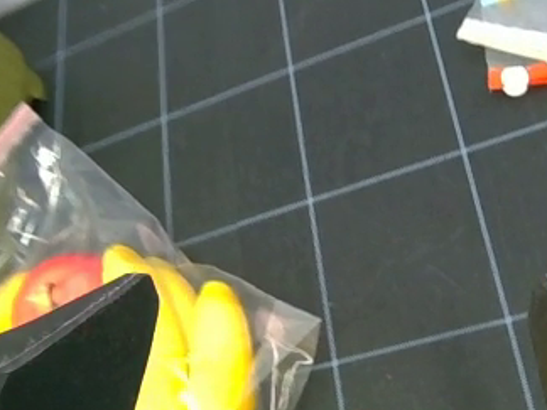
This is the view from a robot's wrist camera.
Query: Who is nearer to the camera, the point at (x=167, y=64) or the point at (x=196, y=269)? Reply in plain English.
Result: The nearer one is the point at (x=196, y=269).
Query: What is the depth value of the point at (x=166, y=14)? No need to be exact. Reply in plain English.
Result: Roughly 0.56 m from the viewpoint.
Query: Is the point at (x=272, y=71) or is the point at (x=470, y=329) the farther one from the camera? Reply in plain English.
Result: The point at (x=272, y=71), I'd say.
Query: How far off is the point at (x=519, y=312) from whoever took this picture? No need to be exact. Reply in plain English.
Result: The depth is 0.35 m.
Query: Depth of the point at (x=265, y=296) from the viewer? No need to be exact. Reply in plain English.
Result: Somewhere near 0.38 m.
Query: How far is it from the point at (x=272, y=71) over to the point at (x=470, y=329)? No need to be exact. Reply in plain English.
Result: roughly 0.24 m
